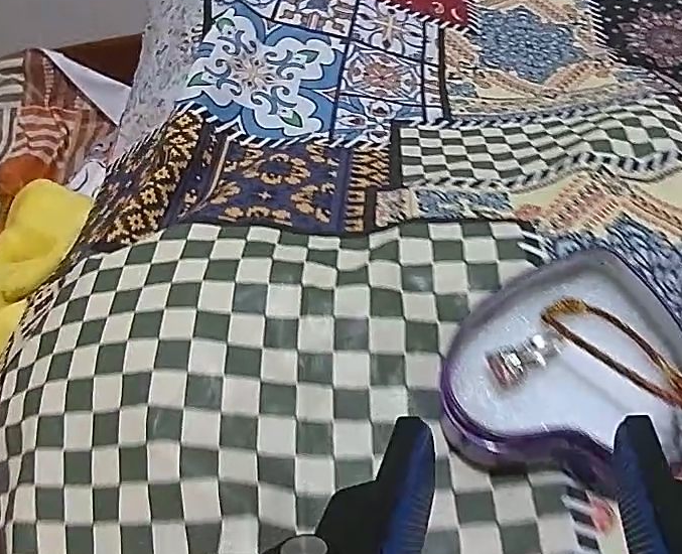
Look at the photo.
Prompt: what is distance between the spot at (x=624, y=47) and the spot at (x=156, y=202)
Answer in cm. Round it. Just the number.
Response: 50

Prompt: how far away is the spot at (x=156, y=202) from the camera in this shot
Answer in cm. Round it. Just the number.
Response: 34

Prompt: So how far away from us is the spot at (x=315, y=373) in this picture in cm? Round it. Just the number.
Response: 25

Prompt: Depth-wise, how much farther is the spot at (x=557, y=25) than the spot at (x=568, y=306) in cm? Round it. Just the number.
Response: 34

Prompt: The spot at (x=258, y=135) closer than 20 centimeters to the lens? (yes/no)
Response: No

Prompt: Give the depth of the spot at (x=624, y=47) relative to the camera. Answer in cm. Round it. Just the number.
Response: 57

Prompt: Please report the distance between the lens and the spot at (x=139, y=341). Answer in cm. Round it. Just the number.
Response: 25

